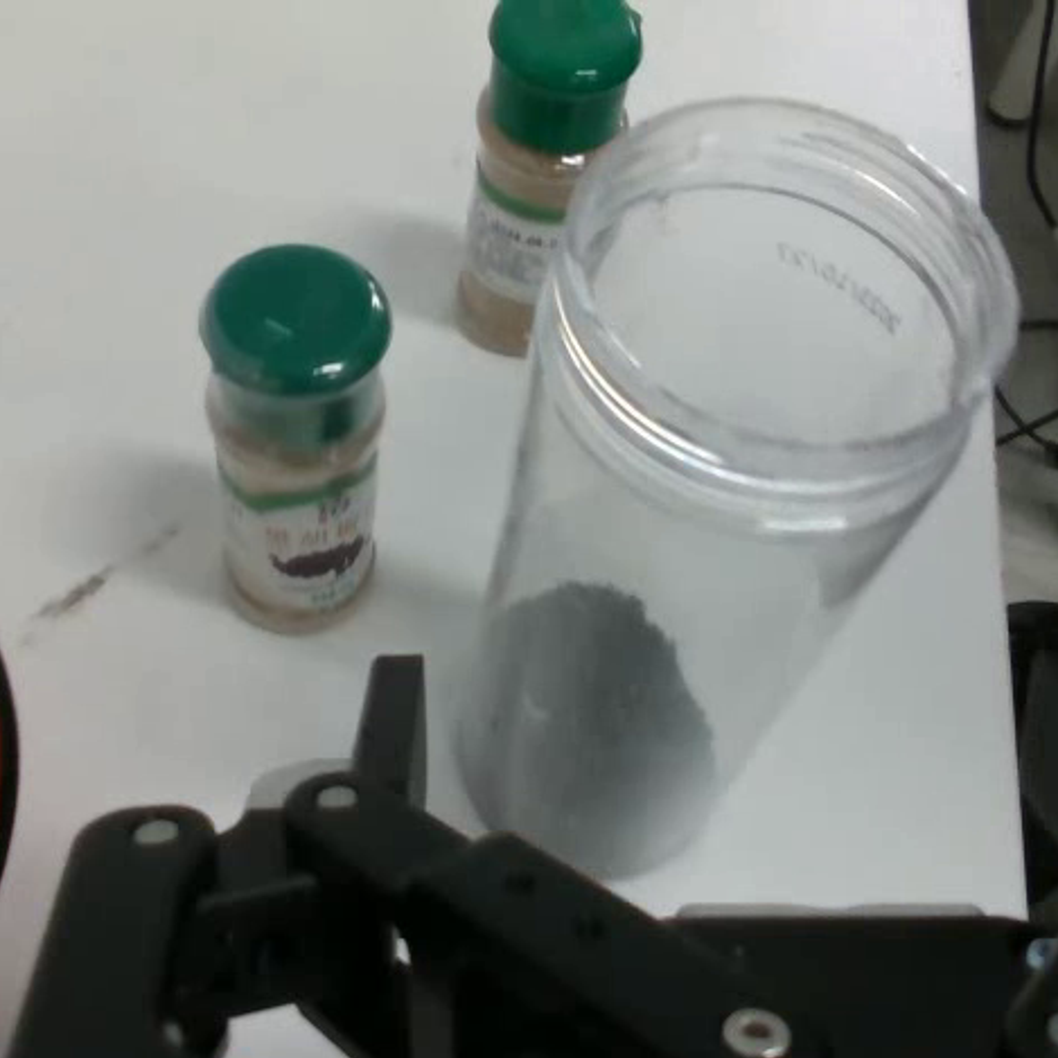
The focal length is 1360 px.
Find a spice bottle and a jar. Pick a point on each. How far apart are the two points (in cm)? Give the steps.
Spice bottle: at (294, 316), depth ≈ 26.2 cm
Jar: at (781, 305), depth ≈ 20.0 cm
Gap in the image plane ≈ 8.1 cm
Depth gap = 26.2 − 20.0 = 6.2 cm
Straight-line distance = √(gap in the image plane² + depth gap²) = √(8.1² + 6.2²) = 10.2 cm
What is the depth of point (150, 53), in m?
0.435
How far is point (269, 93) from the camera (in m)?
0.431
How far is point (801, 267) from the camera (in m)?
0.199
